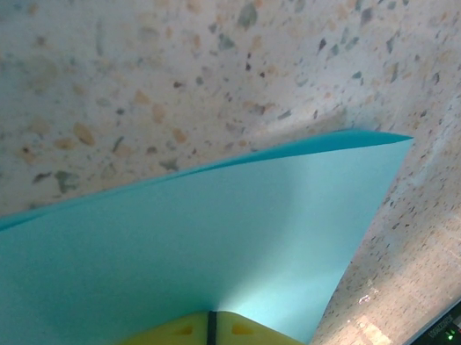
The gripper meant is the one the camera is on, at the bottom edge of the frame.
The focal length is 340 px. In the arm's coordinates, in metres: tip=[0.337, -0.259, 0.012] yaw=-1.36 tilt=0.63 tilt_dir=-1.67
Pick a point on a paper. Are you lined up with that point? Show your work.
Paper: at (254, 240)
Where the gripper would land if lowered straight down: (207, 324)
Gap right in the image ~ 0.013 m
Gap up in the image ~ 0.027 m
Image right, in the arm's axes = (cos(yaw), sin(yaw)) = (cos(-1.36), sin(-1.36)) = (0.209, -0.978)
Image up, in the arm's axes = (-sin(yaw), cos(yaw)) = (0.978, 0.209)
Move = gap right * image right + gap up * image up = 0.013 * (0.209, -0.978) + 0.027 * (0.978, 0.209) = (0.029, -0.007) m
Goal = tip + move = (0.337, -0.259) + (0.029, -0.007) = (0.366, -0.266) m
Length of the move = sqrt(0.029**2 + (-0.007)**2) = 0.030 m
Lined up (within 0.02 m)? 0.030 >= 0.02, so no
